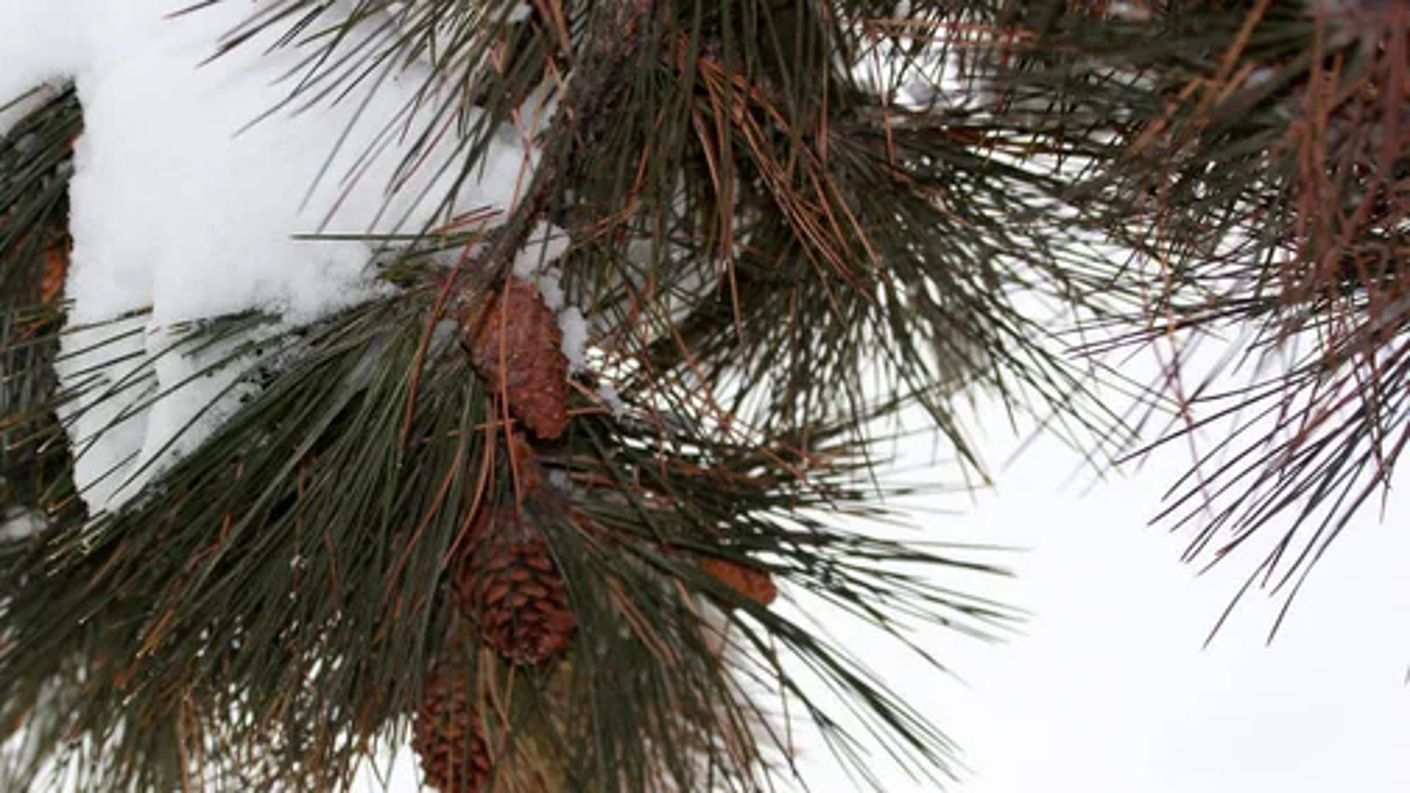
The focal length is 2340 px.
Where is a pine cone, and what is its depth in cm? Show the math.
Location: (523, 356)
Edges: (503, 286), (551, 439)
Apparent size = √((551 − 503)² + (439 − 286)²) = 160 px
True size ≈ 6.0 cm
Distance from the camera = focal length × true size ÷ apparent size = 2340 × 6.0 ÷ 160 = 87.8 cm
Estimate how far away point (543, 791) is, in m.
0.97
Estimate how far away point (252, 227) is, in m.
0.85
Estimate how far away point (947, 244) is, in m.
0.98
